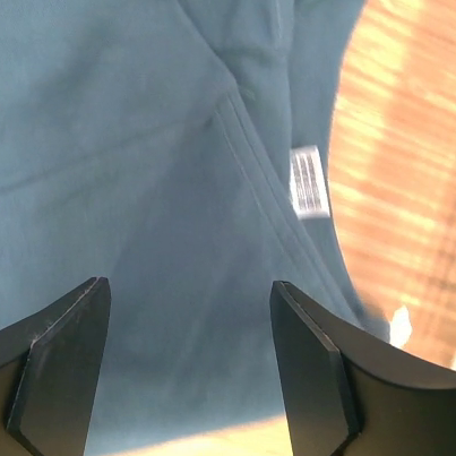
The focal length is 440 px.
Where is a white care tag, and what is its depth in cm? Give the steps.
Location: (308, 189)
Edge pixels: (300, 149), (312, 217)
Size in the image = sqrt((312 - 300)**2 + (217 - 149)**2) = 69 px
Physical size ~ 2.7 cm
Depth = focal length * physical size / size in the image = 440 * 2.7 / 69 = 17.2 cm
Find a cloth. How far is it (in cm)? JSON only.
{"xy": [49, 127], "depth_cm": 15.7}
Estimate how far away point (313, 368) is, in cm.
9.5
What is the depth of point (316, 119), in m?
0.173
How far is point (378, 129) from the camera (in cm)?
18.1
